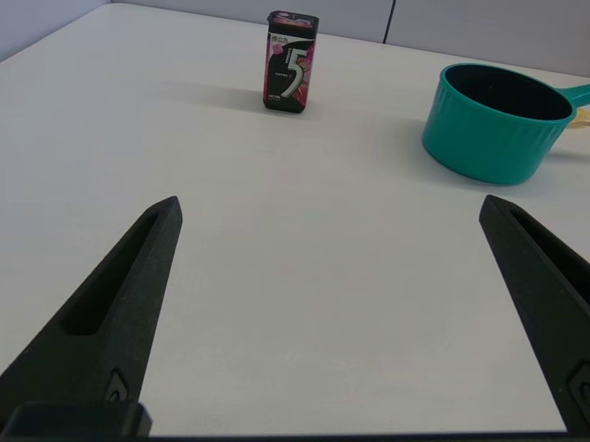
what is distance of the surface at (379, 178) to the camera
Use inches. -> 12.9
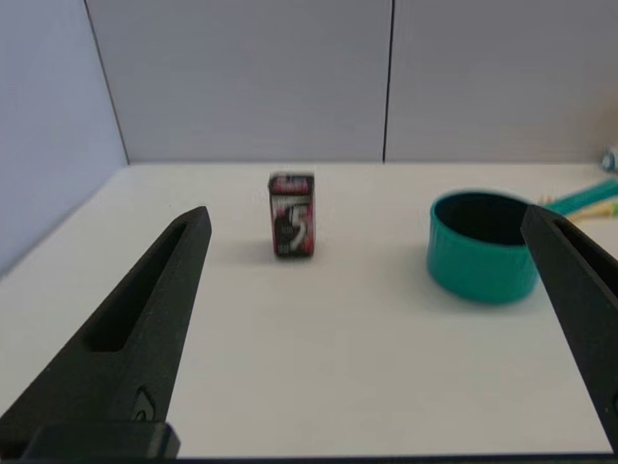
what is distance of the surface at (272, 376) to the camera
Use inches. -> 12.2
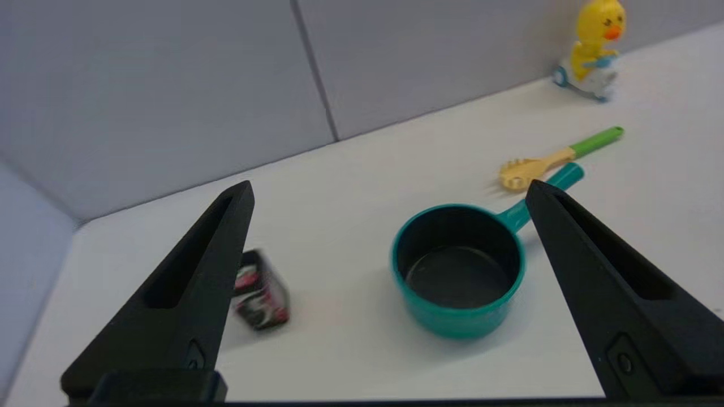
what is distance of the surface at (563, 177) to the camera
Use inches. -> 13.3
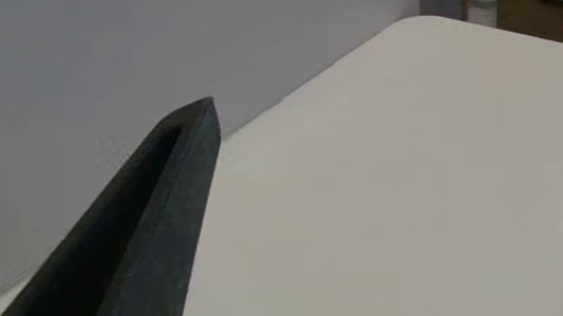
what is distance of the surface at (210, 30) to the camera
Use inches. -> 15.4
